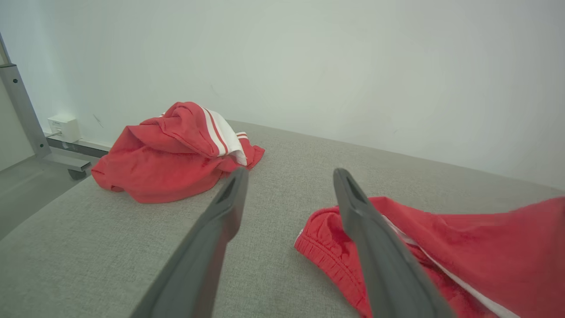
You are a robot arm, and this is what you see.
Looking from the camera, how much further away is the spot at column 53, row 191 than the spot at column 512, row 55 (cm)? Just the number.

15.0

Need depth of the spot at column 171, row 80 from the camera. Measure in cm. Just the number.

67.7

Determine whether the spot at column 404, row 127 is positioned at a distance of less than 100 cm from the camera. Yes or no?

yes

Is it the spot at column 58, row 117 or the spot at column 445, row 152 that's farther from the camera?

spot at column 58, row 117

